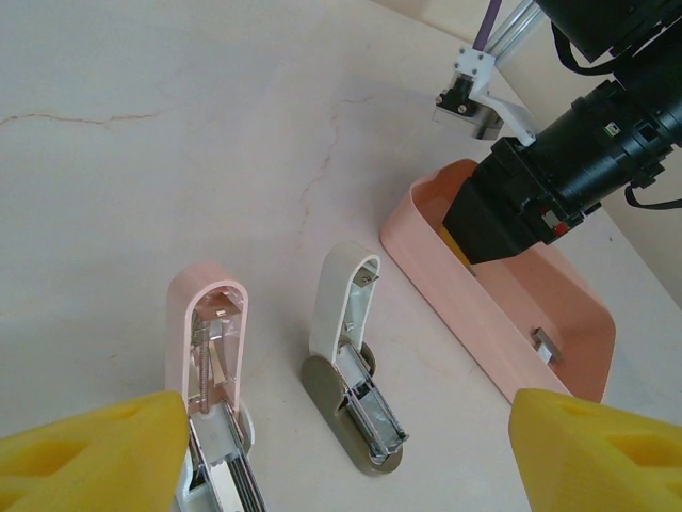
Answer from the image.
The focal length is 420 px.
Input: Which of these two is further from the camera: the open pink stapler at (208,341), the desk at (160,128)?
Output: the desk
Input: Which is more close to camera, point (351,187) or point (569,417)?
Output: point (569,417)
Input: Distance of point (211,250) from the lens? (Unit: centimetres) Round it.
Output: 22cm
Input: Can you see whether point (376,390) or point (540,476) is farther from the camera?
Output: point (376,390)
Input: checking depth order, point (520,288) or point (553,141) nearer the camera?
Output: point (553,141)
